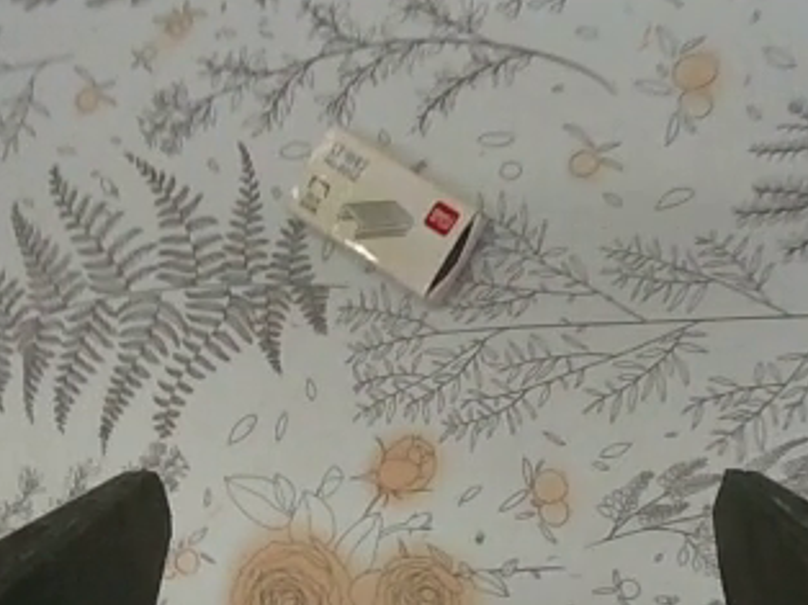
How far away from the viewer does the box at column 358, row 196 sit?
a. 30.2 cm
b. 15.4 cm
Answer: a. 30.2 cm
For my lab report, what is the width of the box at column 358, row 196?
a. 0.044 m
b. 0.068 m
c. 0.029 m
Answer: c. 0.029 m
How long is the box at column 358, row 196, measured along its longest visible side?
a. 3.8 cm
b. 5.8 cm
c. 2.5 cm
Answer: b. 5.8 cm
